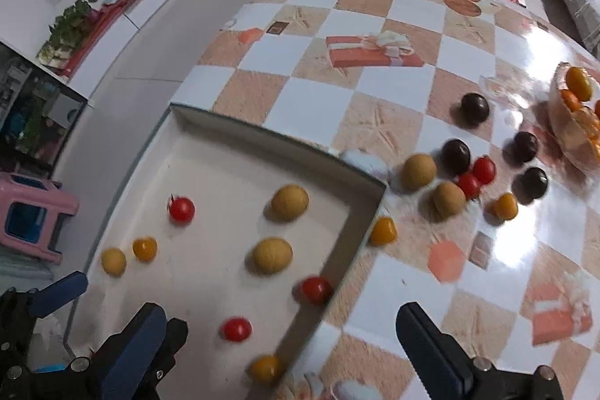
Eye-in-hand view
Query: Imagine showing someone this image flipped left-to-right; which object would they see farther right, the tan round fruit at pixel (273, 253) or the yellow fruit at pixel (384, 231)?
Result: the tan round fruit
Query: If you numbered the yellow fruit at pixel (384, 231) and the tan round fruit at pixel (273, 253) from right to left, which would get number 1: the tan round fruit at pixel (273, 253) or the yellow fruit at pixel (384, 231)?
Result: the yellow fruit
